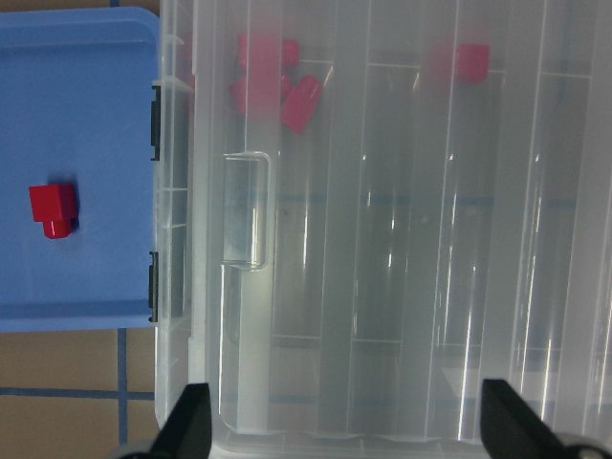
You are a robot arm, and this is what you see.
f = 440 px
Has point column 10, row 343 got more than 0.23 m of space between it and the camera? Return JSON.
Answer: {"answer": true}
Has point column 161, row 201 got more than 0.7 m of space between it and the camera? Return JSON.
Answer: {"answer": false}
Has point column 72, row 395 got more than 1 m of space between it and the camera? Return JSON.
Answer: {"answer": false}
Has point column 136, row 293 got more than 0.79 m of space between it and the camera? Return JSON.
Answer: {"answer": false}
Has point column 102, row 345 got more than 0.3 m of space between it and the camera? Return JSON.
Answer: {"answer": true}
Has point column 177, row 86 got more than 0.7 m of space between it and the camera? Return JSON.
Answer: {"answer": false}
